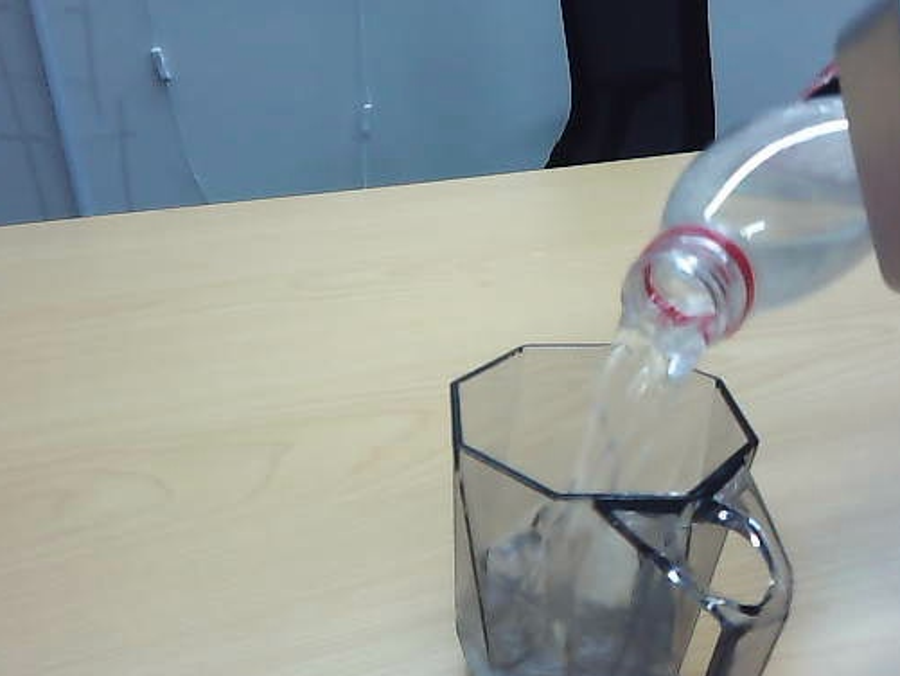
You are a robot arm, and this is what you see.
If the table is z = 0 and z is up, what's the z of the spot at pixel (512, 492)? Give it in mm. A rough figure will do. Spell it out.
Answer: ninety-seven millimetres
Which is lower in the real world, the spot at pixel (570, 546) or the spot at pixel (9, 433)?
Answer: the spot at pixel (9, 433)
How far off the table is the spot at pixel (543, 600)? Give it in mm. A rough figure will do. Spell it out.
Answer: sixty-four millimetres
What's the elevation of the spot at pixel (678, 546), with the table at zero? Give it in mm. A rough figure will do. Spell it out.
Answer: ninety-four millimetres
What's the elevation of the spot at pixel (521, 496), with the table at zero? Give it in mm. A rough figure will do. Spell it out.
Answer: ninety-seven millimetres
